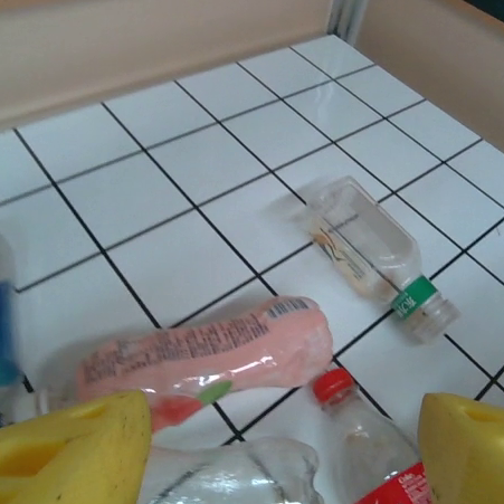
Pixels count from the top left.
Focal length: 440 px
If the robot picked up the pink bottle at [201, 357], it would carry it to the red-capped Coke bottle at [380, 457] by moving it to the right in the frame.
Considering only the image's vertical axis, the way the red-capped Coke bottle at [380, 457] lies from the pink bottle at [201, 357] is down.
